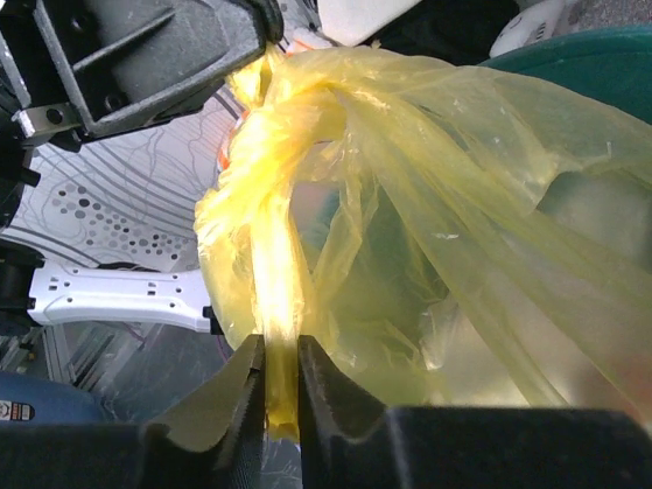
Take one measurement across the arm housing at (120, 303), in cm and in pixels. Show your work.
Actual size ≈ 5.7 cm
Edges: (120, 321), (122, 271)
Size in pixels = √((122 − 120)² + (321 − 271)²) = 50 px
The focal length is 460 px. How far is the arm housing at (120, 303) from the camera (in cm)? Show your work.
Depth = focal length × actual size / size in pixels = 460 × 5.7 / 50 = 52.4 cm
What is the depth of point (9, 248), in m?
0.476
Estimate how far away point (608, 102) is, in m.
0.225
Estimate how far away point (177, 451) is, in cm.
4.3
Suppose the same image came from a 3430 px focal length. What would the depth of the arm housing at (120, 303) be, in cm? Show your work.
Depth = focal length × actual size / size in pixels = 3430 × 5.7 / 50 = 391.0 cm
